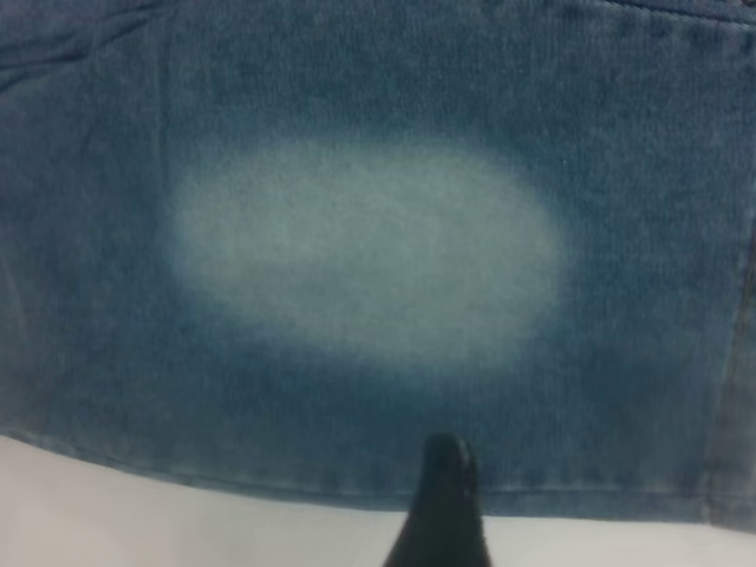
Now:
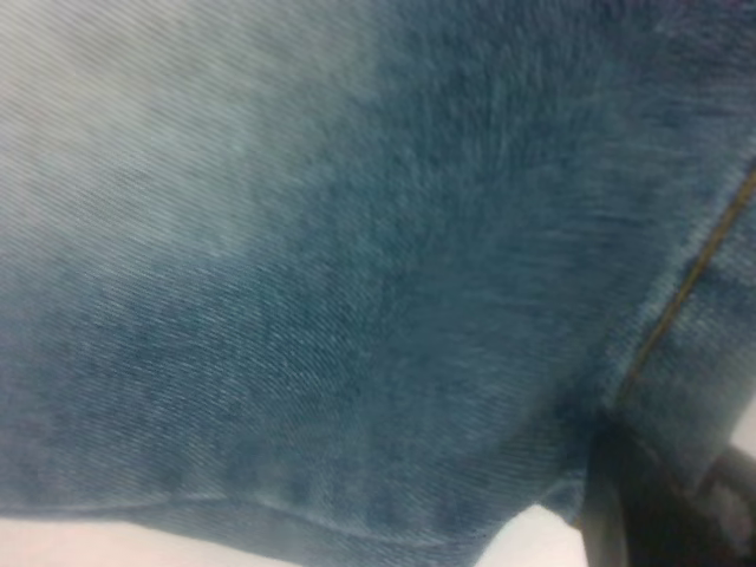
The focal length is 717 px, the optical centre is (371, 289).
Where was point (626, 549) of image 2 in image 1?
on the gripper
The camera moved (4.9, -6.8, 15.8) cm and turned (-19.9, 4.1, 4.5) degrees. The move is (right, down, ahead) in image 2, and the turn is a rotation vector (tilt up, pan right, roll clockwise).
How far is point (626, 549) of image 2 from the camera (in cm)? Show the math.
Same point in image 1: it moves with the camera, so can't triangulate
Estimated depth ≈ 8.8 cm
